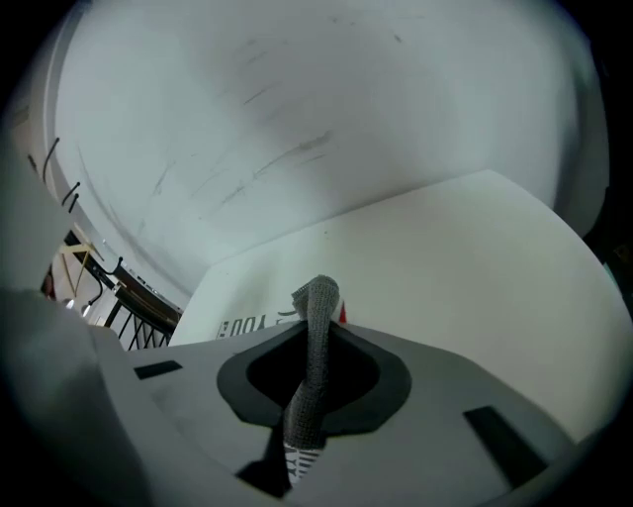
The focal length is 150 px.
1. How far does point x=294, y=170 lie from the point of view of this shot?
23.6 cm
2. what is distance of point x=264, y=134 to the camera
19.7 cm
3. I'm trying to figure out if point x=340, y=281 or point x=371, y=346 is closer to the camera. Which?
Point x=371, y=346
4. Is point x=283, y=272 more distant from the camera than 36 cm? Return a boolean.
False
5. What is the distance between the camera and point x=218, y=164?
23.1 cm
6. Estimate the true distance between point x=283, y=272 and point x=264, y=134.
22.9 cm
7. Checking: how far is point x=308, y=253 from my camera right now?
24.5 cm
